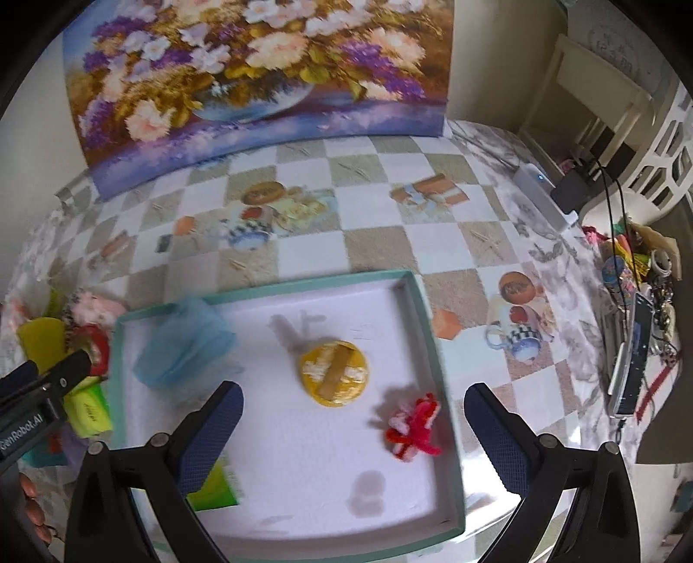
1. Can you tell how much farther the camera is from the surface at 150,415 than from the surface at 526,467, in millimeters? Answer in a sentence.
With the surface at 526,467 set to zero depth, the surface at 150,415 sits at 128 millimeters.
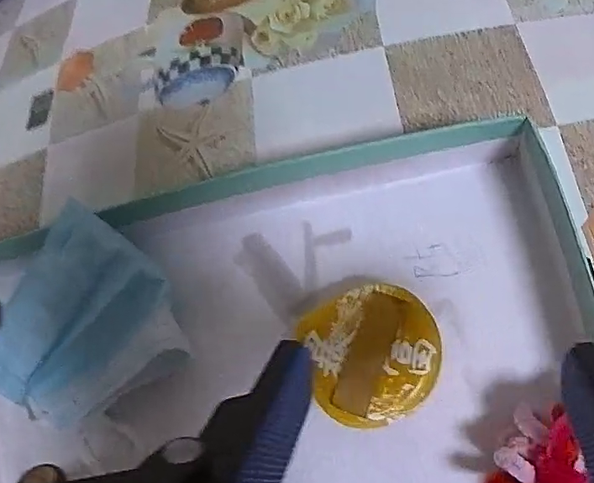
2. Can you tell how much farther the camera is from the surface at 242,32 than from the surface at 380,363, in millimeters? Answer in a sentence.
With the surface at 380,363 set to zero depth, the surface at 242,32 sits at 87 millimeters.
